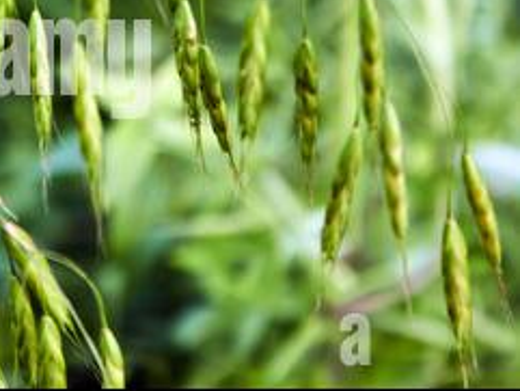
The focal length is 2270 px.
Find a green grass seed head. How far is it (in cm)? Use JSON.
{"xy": [253, 70], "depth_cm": 29.5}
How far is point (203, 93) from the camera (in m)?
0.282
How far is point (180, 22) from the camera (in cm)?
28.1
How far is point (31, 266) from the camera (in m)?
0.278
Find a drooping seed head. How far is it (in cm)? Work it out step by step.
Pixel: (341, 197)
Opposite edges: (326, 264), (357, 126)
Size in pixels = sqrt((357 - 326)^2 + (264 - 126)^2) = 141 px
Physical size: about 1.8 cm
Distance = focal length * physical size / size in pixels = 2270 * 1.8 / 141 = 29.0 cm
